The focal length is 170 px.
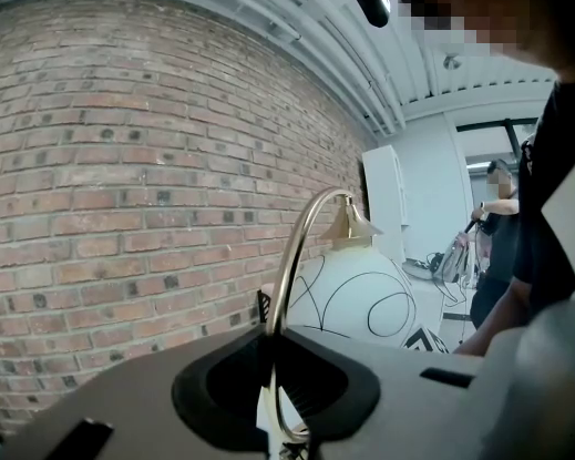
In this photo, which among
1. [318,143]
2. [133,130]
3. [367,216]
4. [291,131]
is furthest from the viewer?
[367,216]

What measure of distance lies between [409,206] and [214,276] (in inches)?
89.11

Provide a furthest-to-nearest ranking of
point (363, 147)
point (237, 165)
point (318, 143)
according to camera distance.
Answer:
point (363, 147) → point (318, 143) → point (237, 165)

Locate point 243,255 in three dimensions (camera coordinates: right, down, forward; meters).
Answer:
(-0.149, 0.086, 0.545)

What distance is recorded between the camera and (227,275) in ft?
1.63

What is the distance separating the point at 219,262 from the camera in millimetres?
483

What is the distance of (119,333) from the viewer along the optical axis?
0.25 metres

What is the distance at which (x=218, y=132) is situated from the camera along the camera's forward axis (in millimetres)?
504

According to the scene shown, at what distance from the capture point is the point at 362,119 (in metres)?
1.86

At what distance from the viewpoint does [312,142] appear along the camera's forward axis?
0.92 meters

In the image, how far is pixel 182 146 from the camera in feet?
1.36

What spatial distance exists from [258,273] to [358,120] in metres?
1.99

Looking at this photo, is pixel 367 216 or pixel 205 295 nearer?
pixel 205 295

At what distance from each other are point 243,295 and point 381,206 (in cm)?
126.7

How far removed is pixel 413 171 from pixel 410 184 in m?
0.17

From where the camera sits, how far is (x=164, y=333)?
1.091 ft

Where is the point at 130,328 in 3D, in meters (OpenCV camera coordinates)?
(-0.396, 0.247, 0.271)

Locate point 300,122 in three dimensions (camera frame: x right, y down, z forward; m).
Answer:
(0.084, -0.592, 0.853)

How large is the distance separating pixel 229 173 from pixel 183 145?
171mm

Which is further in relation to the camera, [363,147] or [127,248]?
[363,147]

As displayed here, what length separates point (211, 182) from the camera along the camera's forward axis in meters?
0.48

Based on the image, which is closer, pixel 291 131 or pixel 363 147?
pixel 291 131

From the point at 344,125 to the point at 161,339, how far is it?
176.6 centimetres
